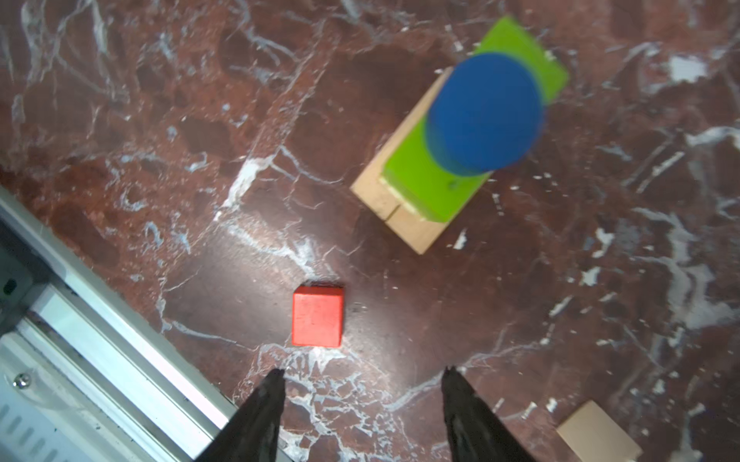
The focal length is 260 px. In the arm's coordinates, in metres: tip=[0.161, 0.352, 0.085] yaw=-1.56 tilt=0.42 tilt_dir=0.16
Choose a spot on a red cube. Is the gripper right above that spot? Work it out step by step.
Red cube: pixel (318, 316)
Spot straight below the gripper: (365, 308)
Offset right in the picture ≈ -0.028 m
Offset up in the picture ≈ 0.000 m
Picture right, in the arm's axes = (cos(yaw), sin(yaw)) = (cos(-1.56), sin(-1.56)) = (0.011, -1.000)
Picture up, in the arm's axes = (-sin(yaw), cos(yaw)) = (1.000, 0.011)
Move = offset right * picture right + offset up * picture up = -0.028 * (0.011, -1.000) + 0.000 * (1.000, 0.011) = (0.000, 0.028) m
Goal = tip + move = (0.161, 0.352) + (0.000, 0.028) = (0.161, 0.380) m
Distance to move = sqrt(0.000^2 + 0.028^2) = 0.028 m
Lined up (within 0.02 m)? 0.028 >= 0.02, so no
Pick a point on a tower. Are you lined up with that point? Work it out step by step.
Tower: pixel (416, 188)
Spot straight below the gripper: (365, 308)
Offset right in the picture ≈ 0.021 m
Offset up in the picture ≈ 0.066 m
Picture right, in the arm's axes = (cos(yaw), sin(yaw)) = (cos(-1.56), sin(-1.56)) = (0.011, -1.000)
Picture up, in the arm's axes = (-sin(yaw), cos(yaw)) = (1.000, 0.011)
Move = offset right * picture right + offset up * picture up = 0.021 * (0.011, -1.000) + 0.066 * (1.000, 0.011) = (0.066, -0.020) m
Goal = tip + move = (0.161, 0.352) + (0.066, -0.020) = (0.227, 0.332) m
Distance to move = sqrt(0.066^2 + (-0.020)^2) = 0.069 m
Lined up (within 0.02 m)? 0.069 >= 0.02, so no
